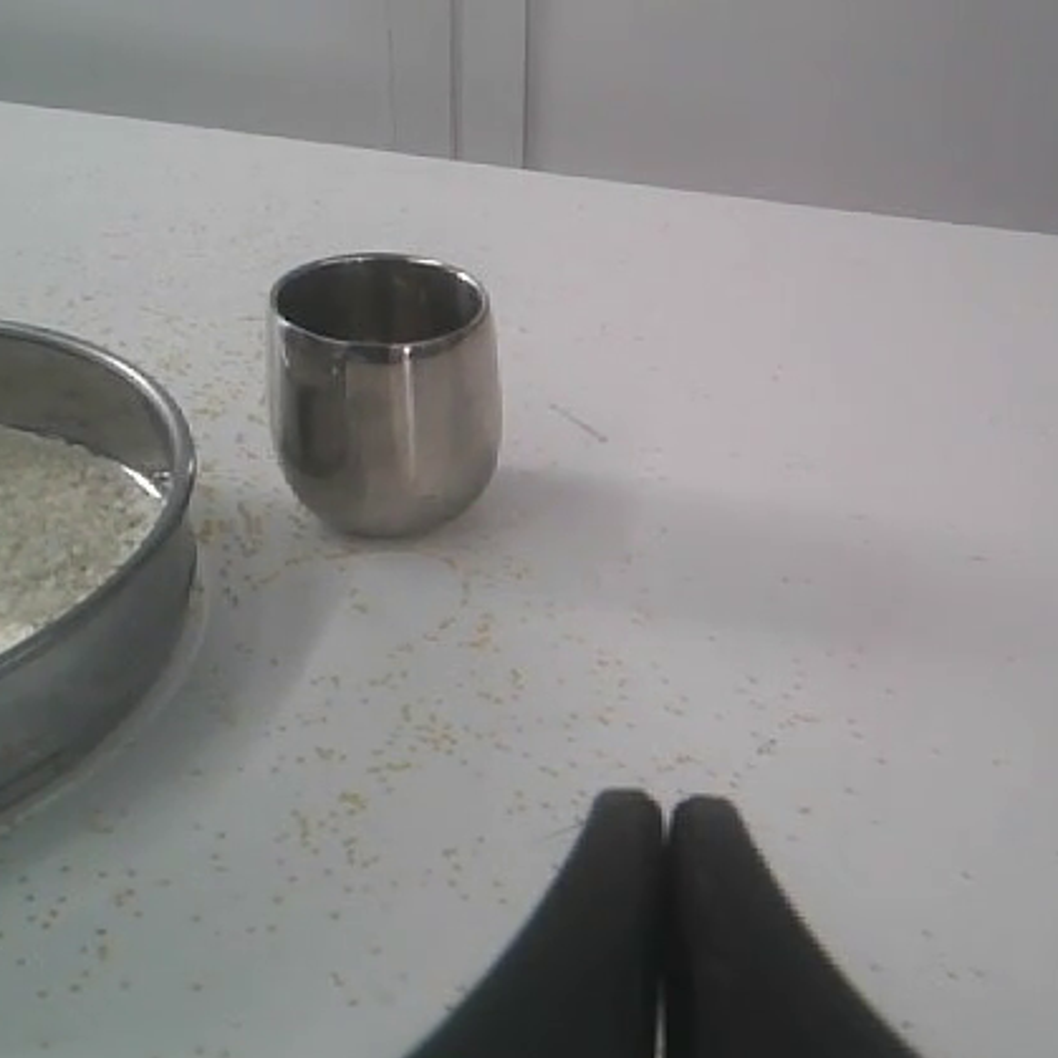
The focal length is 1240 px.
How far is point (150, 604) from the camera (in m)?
0.33
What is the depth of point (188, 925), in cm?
29.0
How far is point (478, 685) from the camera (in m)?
0.36
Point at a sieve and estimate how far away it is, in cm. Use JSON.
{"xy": [39, 685], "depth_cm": 29.9}
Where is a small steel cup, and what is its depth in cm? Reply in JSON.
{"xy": [385, 390], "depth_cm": 36.9}
